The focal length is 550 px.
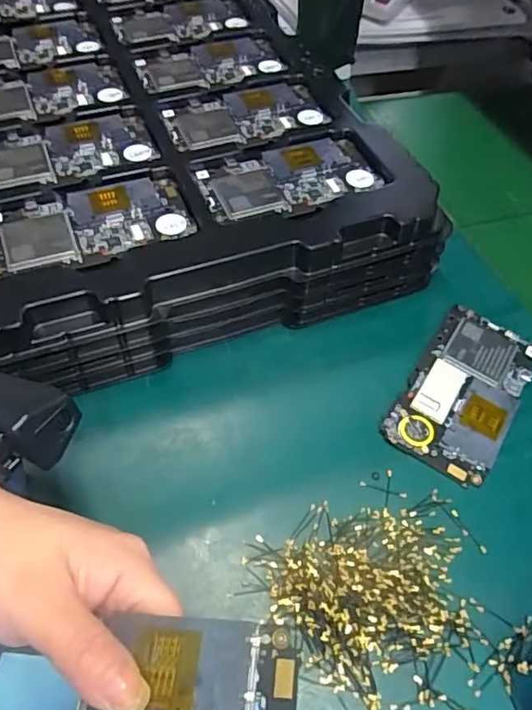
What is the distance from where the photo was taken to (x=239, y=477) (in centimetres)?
32.3

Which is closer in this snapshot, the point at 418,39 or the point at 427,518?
the point at 427,518

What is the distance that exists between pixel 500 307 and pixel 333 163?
0.533 ft

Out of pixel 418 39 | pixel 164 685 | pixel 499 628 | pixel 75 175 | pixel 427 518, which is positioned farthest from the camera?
pixel 418 39

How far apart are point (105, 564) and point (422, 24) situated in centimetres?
66.0

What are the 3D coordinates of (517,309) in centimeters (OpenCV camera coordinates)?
(18.6, -3.3, 40.8)

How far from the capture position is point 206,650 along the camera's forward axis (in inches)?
7.43

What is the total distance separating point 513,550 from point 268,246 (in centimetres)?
22.5

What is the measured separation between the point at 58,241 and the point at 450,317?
26.8cm

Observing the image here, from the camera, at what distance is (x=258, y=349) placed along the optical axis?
14.97 inches

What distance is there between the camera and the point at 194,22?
523 mm

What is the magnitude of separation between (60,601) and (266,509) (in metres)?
0.139

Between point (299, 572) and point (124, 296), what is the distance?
17.7cm

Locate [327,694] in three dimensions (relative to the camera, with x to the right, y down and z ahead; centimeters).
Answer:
(2.9, 15.9, 25.9)

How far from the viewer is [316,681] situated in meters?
0.262

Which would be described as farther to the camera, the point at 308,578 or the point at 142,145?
the point at 142,145

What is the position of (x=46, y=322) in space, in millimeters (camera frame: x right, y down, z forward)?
(-124, -18, 316)

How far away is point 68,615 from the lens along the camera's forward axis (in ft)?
0.626

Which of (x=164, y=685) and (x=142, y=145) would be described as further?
(x=142, y=145)

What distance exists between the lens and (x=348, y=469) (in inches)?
12.91

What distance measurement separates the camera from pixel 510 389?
0.361 metres

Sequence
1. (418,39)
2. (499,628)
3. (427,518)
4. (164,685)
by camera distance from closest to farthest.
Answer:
1. (164,685)
2. (499,628)
3. (427,518)
4. (418,39)

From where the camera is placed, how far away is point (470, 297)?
1.340 feet
